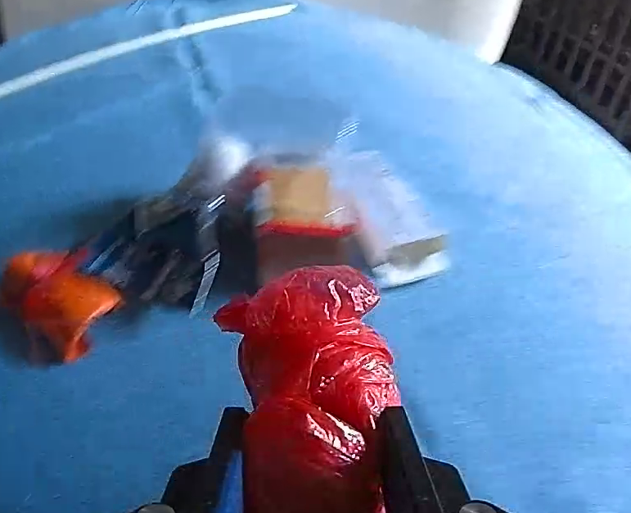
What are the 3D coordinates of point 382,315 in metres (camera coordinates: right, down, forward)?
(0.038, 0.033, 0.279)

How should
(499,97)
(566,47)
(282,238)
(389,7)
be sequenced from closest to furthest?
(282,238), (499,97), (389,7), (566,47)

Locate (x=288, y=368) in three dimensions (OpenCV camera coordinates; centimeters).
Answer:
(-0.6, 2.7, 11.9)

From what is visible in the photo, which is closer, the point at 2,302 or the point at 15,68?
the point at 2,302

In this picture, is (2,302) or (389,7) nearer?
(2,302)

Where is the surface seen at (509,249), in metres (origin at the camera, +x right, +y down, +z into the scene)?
(0.138, -0.006, 0.339)

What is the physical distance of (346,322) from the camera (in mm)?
132

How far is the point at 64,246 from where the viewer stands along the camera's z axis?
0.928 feet

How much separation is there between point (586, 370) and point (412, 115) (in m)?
0.291

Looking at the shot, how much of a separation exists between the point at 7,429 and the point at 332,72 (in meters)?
0.453

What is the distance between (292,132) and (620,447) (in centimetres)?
33.3

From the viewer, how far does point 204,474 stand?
87 mm

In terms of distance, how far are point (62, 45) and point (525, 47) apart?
2.092 metres

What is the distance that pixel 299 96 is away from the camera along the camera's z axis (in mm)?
458

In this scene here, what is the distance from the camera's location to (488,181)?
0.400 m

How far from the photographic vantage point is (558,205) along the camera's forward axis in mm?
395

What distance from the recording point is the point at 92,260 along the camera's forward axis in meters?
0.261

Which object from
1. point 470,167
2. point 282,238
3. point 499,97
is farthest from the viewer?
point 499,97

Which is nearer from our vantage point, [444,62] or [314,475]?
[314,475]

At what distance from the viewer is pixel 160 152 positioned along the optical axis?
36.5 cm

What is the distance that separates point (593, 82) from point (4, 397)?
212.6 cm

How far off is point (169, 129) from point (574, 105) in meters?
1.982

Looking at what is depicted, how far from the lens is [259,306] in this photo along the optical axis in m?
0.135
